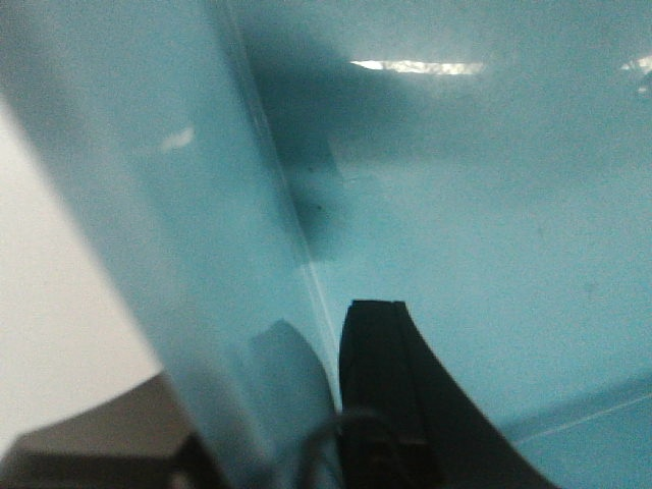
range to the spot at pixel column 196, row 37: 122 mm
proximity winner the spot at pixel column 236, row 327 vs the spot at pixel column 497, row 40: The spot at pixel column 236, row 327
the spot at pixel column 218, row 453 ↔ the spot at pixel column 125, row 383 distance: 119 mm
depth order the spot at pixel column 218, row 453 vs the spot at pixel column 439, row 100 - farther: The spot at pixel column 439, row 100
